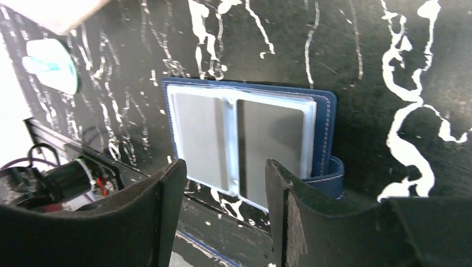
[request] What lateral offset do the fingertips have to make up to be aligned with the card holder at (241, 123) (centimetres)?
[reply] 1.2 cm to the right.
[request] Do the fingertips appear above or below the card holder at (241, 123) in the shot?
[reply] Below.
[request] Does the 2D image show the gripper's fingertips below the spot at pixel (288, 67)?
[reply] Yes.
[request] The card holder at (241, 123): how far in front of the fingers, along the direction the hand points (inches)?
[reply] 1.6 in.
